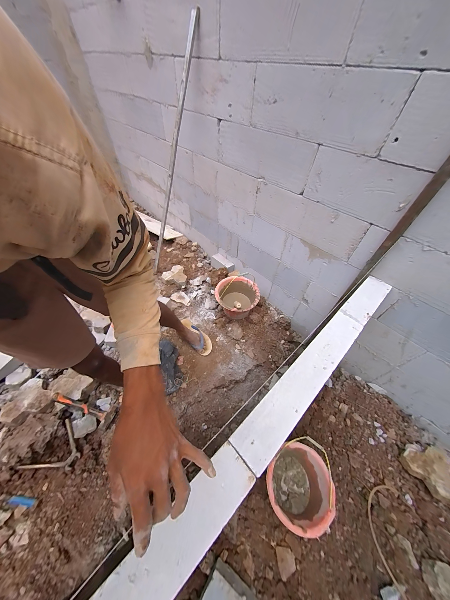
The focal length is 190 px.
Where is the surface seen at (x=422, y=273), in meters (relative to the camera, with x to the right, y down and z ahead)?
(0.767, -0.103, 0.752)

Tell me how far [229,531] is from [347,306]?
1.113 m

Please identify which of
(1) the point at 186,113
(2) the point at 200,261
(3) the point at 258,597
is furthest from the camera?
(2) the point at 200,261

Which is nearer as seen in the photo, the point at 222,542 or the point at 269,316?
the point at 222,542

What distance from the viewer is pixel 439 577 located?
2.289 ft

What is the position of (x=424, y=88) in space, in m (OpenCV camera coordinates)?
(0.568, -0.601, 0.549)

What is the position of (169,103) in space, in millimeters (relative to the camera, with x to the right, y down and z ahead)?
(-354, -1251, 1233)

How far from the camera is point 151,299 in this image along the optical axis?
1.109 ft

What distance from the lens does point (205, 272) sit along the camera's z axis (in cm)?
165.9

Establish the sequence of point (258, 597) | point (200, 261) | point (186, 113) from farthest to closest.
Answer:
point (200, 261) → point (186, 113) → point (258, 597)

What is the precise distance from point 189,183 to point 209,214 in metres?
0.290

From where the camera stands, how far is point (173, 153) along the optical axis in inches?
44.56

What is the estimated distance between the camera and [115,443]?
0.236m

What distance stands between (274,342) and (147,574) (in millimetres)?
1165

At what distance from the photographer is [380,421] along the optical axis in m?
1.082

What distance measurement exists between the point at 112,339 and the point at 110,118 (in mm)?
1860

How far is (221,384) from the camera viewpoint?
1148 mm

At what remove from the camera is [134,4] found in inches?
41.83

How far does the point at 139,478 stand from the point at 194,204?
1705 mm

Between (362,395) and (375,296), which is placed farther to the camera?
(362,395)

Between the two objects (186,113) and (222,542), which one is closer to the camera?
(222,542)

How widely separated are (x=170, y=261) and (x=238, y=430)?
151.4 cm

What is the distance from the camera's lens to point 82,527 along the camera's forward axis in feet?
2.463
